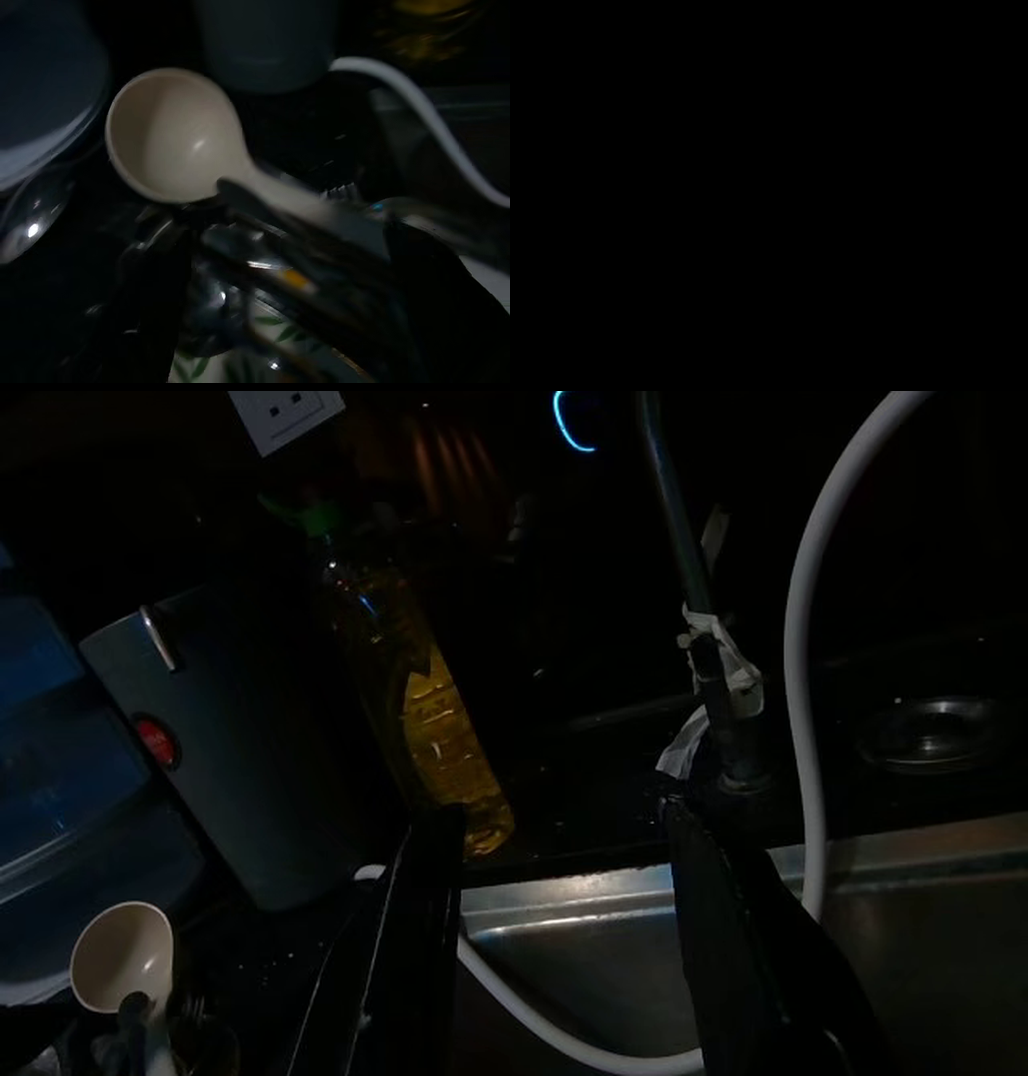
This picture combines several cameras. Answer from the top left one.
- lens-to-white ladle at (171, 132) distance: 7.3 inches
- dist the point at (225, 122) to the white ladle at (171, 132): 1.3 inches
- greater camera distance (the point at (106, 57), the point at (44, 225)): the point at (106, 57)
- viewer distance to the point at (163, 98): 7.2 inches
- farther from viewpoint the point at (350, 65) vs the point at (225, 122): the point at (350, 65)
